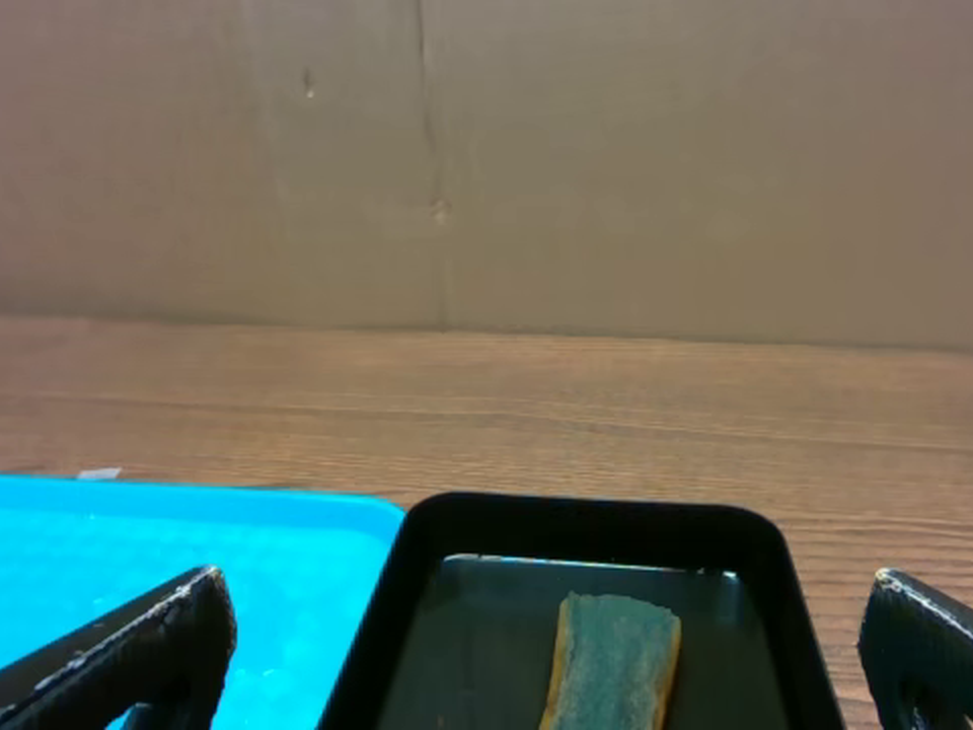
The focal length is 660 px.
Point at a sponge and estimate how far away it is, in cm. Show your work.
Pixel: (619, 631)
Opposite edges: (553, 658), (671, 678)
Apparent size = √((671 − 553)² + (678 − 658)²) = 120 px
Physical size ≈ 4.9 cm
Distance from the camera = focal length × physical size ÷ apparent size = 660 × 4.9 ÷ 120 = 27.0 cm
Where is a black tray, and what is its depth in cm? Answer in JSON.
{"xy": [493, 556], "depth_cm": 35.9}
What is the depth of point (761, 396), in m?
0.53
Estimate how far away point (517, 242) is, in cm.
61.2
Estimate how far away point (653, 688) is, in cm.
26.3
